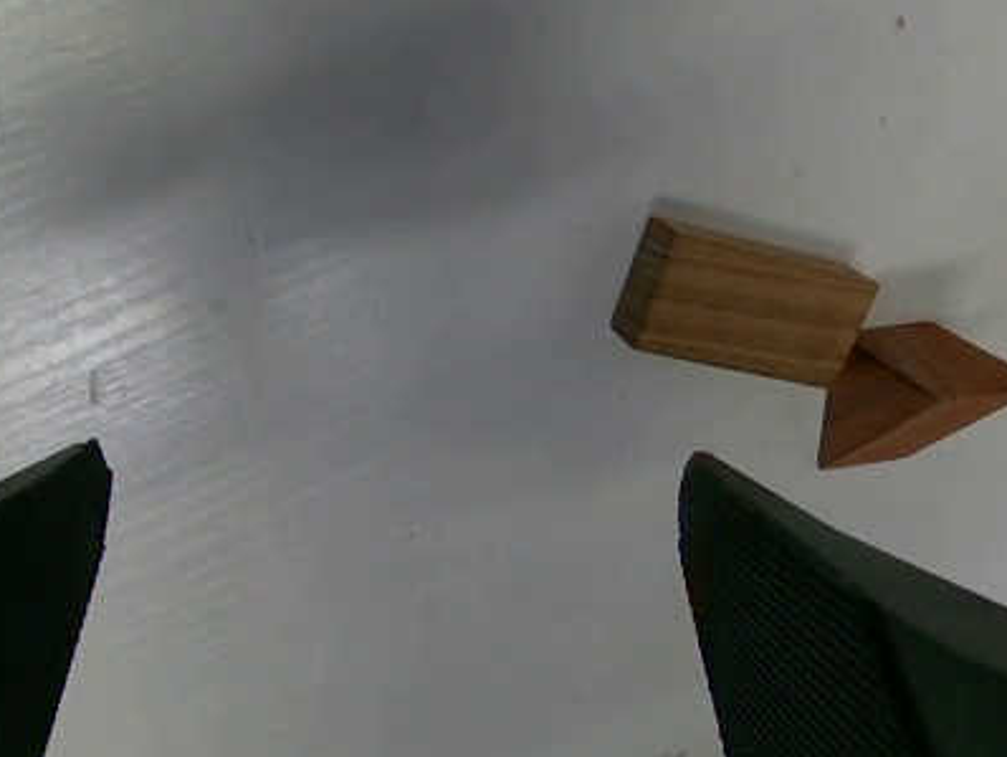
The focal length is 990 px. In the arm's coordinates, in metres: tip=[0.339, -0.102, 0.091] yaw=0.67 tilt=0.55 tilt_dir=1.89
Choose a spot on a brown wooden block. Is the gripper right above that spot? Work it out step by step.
Brown wooden block: at (917, 383)
Going straight down, the gripper lands at: (327, 292)
Error right in the picture ~ 0.136 m
Error up in the picture ~ -0.021 m
Picture right, in the arm's axes = (cos(yaw), sin(yaw)) = (cos(0.67), sin(0.67)) = (0.784, 0.621)
Picture up, in the arm's axes = (-sin(yaw), cos(yaw)) = (-0.621, 0.784)
Move = error right * picture right + error up * picture up = 0.136 * (0.784, 0.621) + (-0.021) * (-0.621, 0.784) = (0.120, 0.068) m
New position = tip + move = (0.339, -0.102) + (0.120, 0.068) = (0.459, -0.034) m
Length of the move = sqrt(0.120**2 + 0.068**2) = 0.138 m
Lined up (within 0.02 m)? 0.138 >= 0.02, so no
